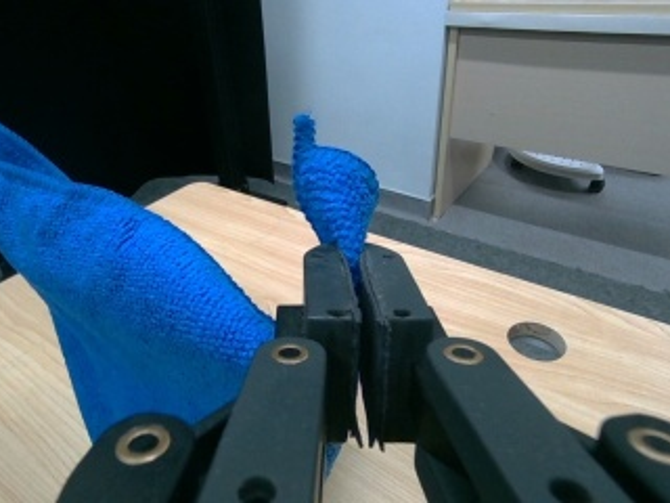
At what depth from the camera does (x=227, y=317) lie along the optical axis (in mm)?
106

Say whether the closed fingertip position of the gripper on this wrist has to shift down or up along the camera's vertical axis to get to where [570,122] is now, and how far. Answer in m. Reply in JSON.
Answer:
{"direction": "up", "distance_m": 0.379}

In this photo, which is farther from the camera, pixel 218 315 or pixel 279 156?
pixel 279 156

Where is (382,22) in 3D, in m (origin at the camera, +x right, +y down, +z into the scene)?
(0.152, -0.747, 1.486)

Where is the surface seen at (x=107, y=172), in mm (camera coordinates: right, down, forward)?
(-810, -280, 1572)

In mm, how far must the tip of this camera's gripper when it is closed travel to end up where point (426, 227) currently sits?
1608

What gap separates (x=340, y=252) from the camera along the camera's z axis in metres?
0.109

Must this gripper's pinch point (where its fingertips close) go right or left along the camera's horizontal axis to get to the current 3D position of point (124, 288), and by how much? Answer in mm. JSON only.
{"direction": "left", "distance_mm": 56}

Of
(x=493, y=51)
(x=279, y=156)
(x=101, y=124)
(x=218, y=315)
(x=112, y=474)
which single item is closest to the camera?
(x=112, y=474)

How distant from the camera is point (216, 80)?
1.539 m

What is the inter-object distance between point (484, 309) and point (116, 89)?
1.501 meters

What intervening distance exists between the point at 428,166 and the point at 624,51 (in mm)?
646

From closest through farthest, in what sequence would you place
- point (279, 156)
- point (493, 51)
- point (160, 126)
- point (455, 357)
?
point (455, 357), point (493, 51), point (160, 126), point (279, 156)

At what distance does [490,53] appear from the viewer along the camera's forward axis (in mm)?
1381

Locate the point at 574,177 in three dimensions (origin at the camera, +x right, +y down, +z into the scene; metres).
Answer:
(0.926, -0.288, 1.810)

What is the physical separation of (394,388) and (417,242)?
155.7 centimetres

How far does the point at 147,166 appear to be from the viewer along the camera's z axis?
170.8 centimetres

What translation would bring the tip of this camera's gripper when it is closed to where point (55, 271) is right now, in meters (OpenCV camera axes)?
(-0.084, -0.001, 0.016)

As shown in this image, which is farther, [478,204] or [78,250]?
[478,204]

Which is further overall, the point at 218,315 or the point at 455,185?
the point at 455,185

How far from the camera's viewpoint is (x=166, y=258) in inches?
4.49

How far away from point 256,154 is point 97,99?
570 mm

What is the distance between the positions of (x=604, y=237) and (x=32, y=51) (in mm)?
1890

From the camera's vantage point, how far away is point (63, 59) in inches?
52.65

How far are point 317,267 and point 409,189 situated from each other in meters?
1.687

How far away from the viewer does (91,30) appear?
1375 millimetres

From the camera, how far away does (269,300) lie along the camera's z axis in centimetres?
48.7
